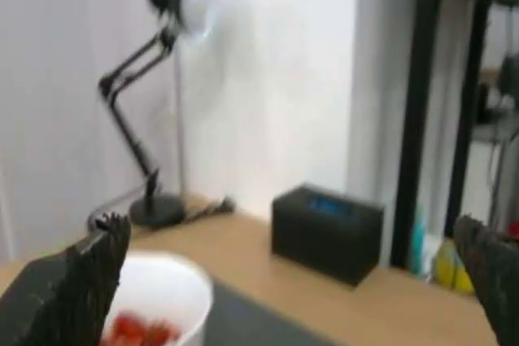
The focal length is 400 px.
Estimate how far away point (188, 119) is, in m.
1.122
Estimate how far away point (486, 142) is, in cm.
169.7
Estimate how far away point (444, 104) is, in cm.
116.2
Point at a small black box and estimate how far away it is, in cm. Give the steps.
Location: (326, 231)
Endpoints: (272, 217), (379, 250)
Apparent size = √((379 - 272)² + (250 - 217)²) = 112 px
Physical size ≈ 22.4 cm
Distance = focal length × physical size / apparent size = 400 × 22.4 / 112 = 80.0 cm
